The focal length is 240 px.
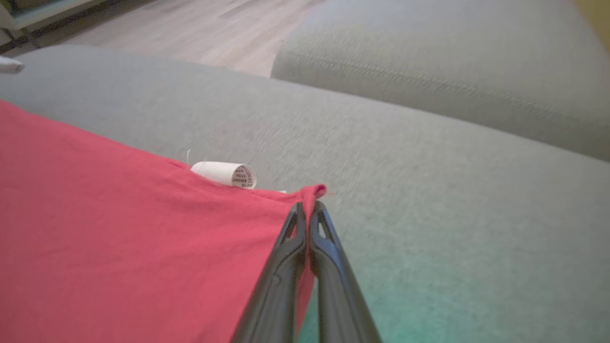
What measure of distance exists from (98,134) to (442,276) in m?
0.27

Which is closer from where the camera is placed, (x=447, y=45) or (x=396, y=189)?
(x=396, y=189)

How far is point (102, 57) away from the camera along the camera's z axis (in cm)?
31.4

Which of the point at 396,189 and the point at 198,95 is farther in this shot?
the point at 198,95

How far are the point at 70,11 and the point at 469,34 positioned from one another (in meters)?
2.10

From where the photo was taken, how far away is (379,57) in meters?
0.34

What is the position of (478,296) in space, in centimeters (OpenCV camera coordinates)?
(8.3, 5.1, 10.9)

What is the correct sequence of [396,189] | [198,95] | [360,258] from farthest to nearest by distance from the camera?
[198,95] > [396,189] > [360,258]

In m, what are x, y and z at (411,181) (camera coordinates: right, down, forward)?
(0.069, -0.006, 0.153)

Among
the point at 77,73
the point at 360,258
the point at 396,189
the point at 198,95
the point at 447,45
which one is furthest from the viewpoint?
the point at 447,45

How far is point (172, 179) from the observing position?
14.3 cm

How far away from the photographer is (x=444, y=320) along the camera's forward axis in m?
0.10

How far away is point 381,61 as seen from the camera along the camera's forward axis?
334mm

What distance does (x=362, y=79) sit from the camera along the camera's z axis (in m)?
0.34

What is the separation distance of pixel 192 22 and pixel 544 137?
1.79 m

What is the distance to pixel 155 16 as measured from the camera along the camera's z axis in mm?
1523

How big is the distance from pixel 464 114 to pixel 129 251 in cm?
38.1

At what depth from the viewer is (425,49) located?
32.6cm

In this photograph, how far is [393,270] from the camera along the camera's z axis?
11.7cm

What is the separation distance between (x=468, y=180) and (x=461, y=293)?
7.9cm

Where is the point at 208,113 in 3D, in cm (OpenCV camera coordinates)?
(-8.5, -6.8, 20.7)

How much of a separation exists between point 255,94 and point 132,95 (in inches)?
4.98

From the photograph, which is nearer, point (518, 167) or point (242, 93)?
point (518, 167)
